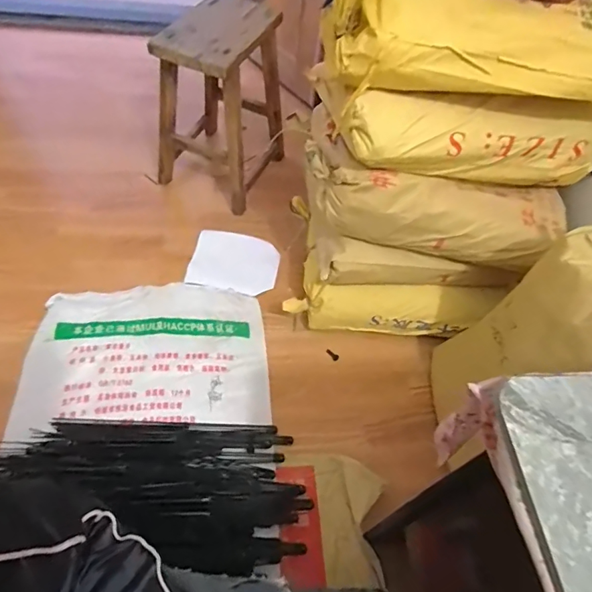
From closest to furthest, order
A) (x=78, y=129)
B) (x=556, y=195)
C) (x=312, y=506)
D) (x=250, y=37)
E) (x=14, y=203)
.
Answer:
(x=312, y=506)
(x=556, y=195)
(x=250, y=37)
(x=14, y=203)
(x=78, y=129)

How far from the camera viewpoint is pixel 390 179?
3.242ft

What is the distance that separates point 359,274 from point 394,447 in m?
0.46

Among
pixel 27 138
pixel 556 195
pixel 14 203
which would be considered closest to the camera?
pixel 556 195

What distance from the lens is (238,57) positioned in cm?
127.0

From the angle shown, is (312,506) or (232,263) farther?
(232,263)

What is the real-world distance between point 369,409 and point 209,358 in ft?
1.54

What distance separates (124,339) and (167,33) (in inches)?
35.89

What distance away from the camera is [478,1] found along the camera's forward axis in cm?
82.9

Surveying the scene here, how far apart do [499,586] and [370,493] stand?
30.2cm

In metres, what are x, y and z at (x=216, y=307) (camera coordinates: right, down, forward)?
(-0.243, 0.034, 1.377)

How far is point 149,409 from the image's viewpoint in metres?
1.18

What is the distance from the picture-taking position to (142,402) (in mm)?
1186

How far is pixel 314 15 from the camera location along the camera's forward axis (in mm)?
1951

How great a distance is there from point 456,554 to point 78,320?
112.9 centimetres

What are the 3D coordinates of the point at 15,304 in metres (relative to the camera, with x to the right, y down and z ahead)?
(-0.835, 0.025, 1.339)

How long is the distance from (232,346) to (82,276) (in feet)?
1.81

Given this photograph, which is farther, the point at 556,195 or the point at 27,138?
the point at 27,138

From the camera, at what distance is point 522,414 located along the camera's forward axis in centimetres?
38.7

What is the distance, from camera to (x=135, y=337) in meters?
1.29

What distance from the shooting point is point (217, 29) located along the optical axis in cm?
131.5

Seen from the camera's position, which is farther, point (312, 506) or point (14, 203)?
point (14, 203)

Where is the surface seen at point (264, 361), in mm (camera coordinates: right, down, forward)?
(-90, 187, 1272)
